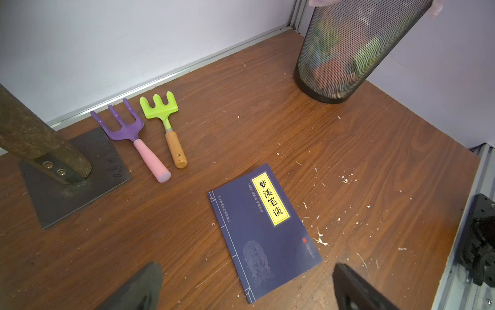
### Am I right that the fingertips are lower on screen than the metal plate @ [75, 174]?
yes

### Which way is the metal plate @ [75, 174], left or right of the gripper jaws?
left

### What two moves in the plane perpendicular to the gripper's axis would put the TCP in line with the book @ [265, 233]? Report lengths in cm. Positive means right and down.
3.1, 15.2

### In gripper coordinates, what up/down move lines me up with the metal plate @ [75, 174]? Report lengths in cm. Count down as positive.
5.6

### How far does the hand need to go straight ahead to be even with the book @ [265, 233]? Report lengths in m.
0.163

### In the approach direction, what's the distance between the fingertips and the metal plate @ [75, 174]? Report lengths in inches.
7.7

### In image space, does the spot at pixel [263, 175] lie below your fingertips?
no

